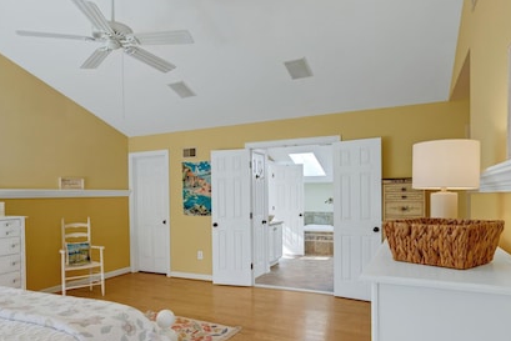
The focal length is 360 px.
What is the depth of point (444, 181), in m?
1.42
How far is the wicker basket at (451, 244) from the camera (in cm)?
101.1
